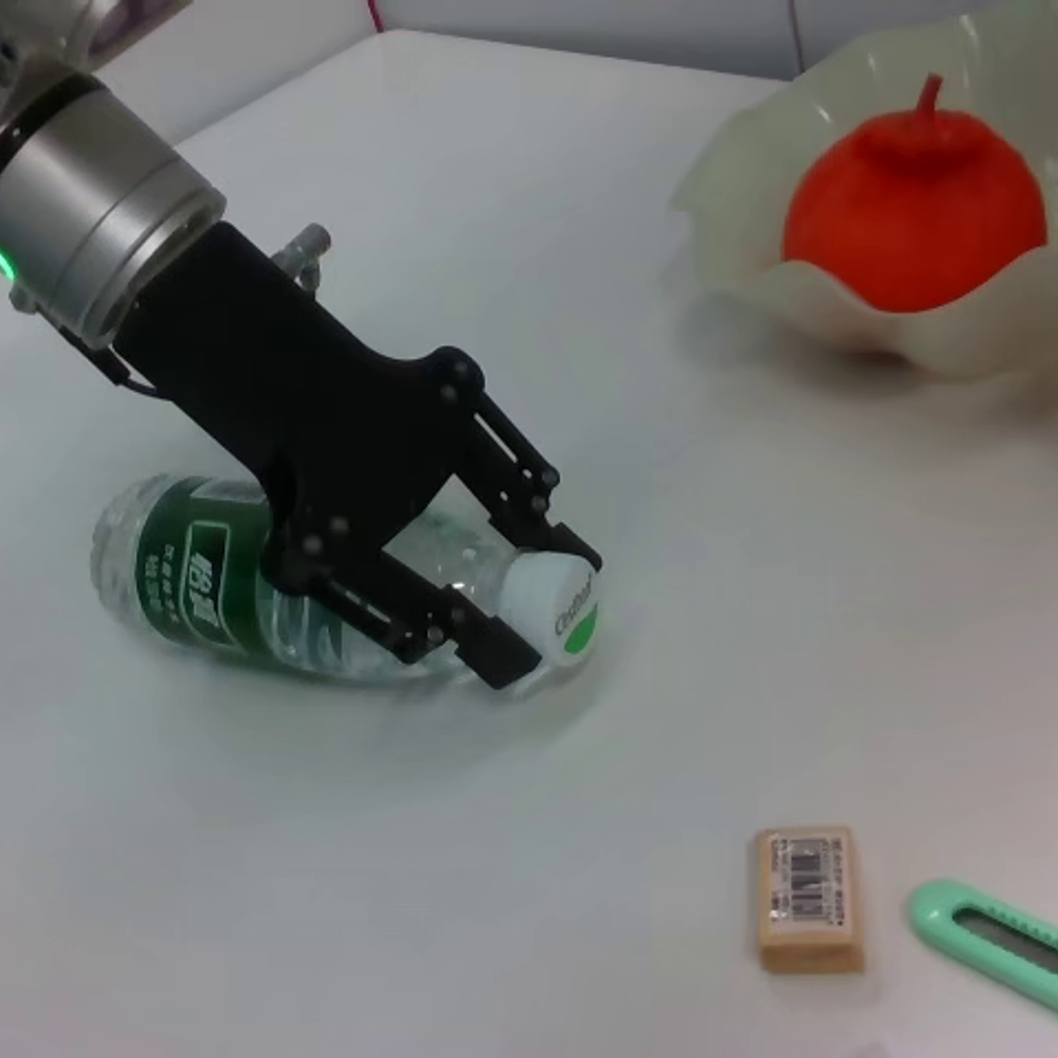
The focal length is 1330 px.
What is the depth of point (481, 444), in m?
0.378
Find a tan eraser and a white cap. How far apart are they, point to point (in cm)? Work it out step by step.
Tan eraser: at (807, 882), depth ≈ 30.7 cm
White cap: at (549, 605), depth ≈ 37.4 cm
Gap in the image plane ≈ 7.8 cm
Depth gap = 37.4 − 30.7 = 6.7 cm
Straight-line distance = √(gap in the image plane² + depth gap²) = √(7.8² + 6.7²) = 10.3 cm
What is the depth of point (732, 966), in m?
0.309
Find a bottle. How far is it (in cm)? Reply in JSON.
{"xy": [177, 549], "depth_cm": 42.0}
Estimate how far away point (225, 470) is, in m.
0.570
